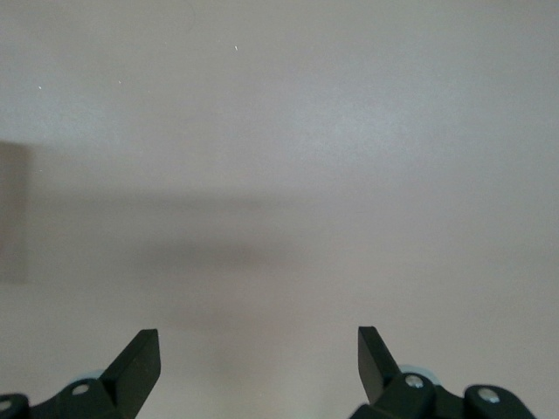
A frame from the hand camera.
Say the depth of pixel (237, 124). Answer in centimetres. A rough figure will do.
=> 55 centimetres or so.
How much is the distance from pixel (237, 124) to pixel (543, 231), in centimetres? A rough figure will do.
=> Looks like 53 centimetres.
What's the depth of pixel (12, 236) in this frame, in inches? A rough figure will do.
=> I'd say 24 inches.
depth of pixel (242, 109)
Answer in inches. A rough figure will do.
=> Close to 21 inches.
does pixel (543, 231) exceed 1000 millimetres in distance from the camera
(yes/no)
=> No
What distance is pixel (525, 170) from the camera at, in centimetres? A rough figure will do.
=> 53 centimetres or so.
